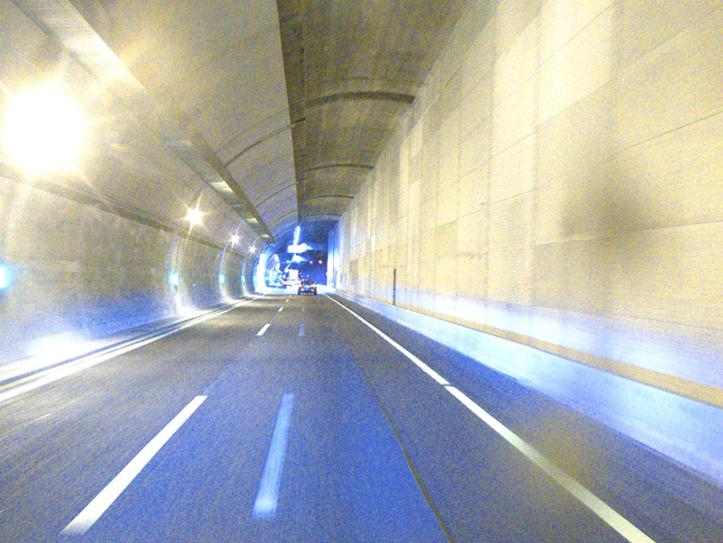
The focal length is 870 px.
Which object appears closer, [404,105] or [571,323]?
[571,323]

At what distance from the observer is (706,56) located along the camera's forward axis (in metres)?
8.96

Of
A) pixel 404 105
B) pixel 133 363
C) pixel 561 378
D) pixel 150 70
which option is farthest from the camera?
pixel 404 105

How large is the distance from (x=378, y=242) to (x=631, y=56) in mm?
39256

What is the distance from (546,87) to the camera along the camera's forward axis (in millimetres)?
15144

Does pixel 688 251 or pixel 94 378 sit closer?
pixel 688 251

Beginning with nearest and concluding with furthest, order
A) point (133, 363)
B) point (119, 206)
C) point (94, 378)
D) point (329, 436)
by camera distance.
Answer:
point (329, 436) → point (94, 378) → point (133, 363) → point (119, 206)

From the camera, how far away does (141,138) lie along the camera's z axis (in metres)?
21.4

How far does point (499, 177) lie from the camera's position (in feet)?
61.6

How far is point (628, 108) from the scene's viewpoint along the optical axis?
11.1 m

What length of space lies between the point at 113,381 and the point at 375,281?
3892 cm

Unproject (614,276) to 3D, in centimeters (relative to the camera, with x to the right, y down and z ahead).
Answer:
(333, 6, 1151)

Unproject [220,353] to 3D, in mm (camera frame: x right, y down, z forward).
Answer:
(-2881, 1588, 17605)

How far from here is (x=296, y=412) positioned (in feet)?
32.1

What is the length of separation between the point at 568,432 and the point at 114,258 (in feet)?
57.4

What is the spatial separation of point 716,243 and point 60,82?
10862 mm

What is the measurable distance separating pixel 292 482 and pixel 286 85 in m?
21.5

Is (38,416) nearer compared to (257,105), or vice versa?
(38,416)

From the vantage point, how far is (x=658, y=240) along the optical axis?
33.2 feet

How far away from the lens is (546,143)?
15072mm

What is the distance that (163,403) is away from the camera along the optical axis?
34.1 ft

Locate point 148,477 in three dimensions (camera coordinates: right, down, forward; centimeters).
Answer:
(-163, 150, 658)

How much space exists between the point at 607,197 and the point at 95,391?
732 cm
